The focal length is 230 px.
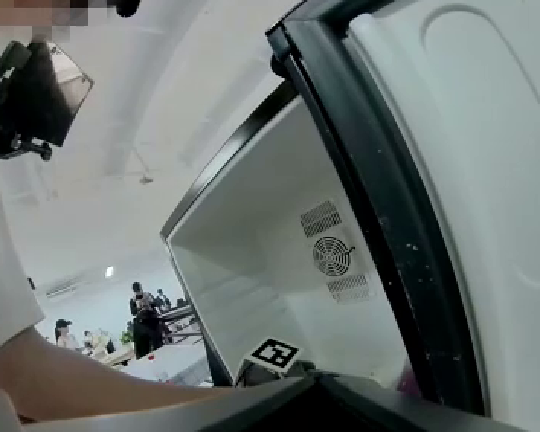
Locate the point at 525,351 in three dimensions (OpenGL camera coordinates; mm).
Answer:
(130, -64, -59)

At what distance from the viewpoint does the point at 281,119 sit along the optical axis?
219mm

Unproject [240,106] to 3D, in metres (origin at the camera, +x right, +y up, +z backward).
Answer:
(-0.541, 1.874, -3.983)

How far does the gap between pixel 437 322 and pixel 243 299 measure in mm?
447

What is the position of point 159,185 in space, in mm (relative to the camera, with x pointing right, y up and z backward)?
(-2168, 642, -4581)

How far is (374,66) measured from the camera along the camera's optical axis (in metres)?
0.104

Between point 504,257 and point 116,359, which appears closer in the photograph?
point 504,257

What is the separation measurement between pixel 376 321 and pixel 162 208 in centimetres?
481.7

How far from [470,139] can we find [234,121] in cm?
447.6

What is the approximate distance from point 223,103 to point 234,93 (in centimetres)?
22.9

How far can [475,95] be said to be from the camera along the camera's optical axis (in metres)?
0.077

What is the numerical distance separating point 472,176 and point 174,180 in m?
5.125

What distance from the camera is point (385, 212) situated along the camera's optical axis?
0.106 m

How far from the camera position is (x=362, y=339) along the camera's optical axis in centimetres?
41.4

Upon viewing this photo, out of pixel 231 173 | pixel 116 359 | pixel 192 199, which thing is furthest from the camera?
pixel 116 359

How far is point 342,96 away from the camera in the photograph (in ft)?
0.381

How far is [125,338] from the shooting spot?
3206 millimetres

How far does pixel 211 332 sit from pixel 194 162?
15.721 feet

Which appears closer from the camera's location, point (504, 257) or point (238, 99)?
point (504, 257)

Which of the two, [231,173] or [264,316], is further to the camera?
[264,316]

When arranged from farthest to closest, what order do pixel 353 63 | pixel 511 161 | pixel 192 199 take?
pixel 192 199 → pixel 353 63 → pixel 511 161

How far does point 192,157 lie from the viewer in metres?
4.676

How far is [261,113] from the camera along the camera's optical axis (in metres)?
0.231
